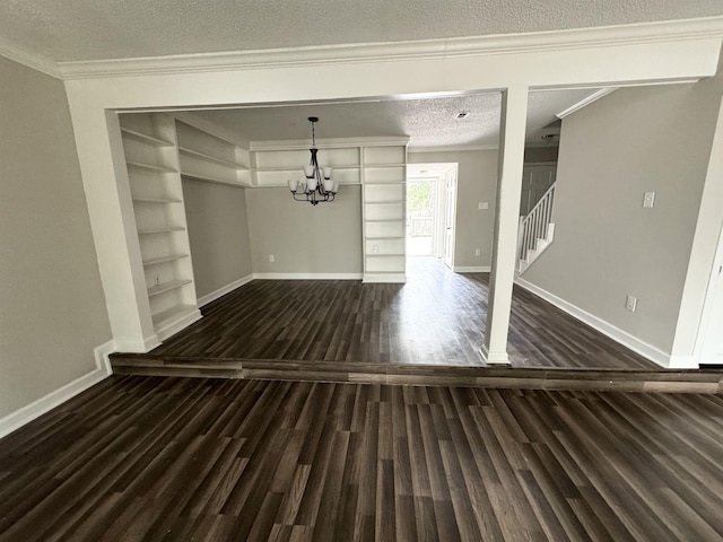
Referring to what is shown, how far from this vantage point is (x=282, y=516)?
4.77ft

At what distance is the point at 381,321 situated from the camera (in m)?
3.50

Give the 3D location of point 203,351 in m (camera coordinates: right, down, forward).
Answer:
(-1.50, 0.77, 2.82)

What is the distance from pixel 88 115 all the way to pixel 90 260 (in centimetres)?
121

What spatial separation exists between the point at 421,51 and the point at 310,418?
2.76 m

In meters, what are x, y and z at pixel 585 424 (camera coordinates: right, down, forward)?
(1.56, 1.07, 2.06)

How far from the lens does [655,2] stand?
5.61 ft

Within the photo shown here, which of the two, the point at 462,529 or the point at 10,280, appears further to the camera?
the point at 10,280

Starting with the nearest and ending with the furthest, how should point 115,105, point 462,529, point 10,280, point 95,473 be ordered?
point 462,529 < point 95,473 < point 10,280 < point 115,105

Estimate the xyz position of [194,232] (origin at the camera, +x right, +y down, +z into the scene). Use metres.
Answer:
(-2.27, -0.53, 4.04)

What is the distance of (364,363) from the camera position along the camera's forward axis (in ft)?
8.42

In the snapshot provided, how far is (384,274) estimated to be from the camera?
533cm

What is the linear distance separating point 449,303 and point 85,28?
14.0 ft

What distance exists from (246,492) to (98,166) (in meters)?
2.81

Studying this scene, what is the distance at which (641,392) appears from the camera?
241cm

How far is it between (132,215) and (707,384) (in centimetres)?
511

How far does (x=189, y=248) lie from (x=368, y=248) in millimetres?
2848

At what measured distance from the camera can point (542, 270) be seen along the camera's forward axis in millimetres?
4305

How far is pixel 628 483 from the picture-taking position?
1.62 metres

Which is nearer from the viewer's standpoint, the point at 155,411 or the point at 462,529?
the point at 462,529

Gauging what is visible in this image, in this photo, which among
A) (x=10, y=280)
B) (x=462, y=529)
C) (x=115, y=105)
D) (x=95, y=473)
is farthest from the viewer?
(x=115, y=105)

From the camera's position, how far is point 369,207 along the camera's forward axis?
5.27 metres
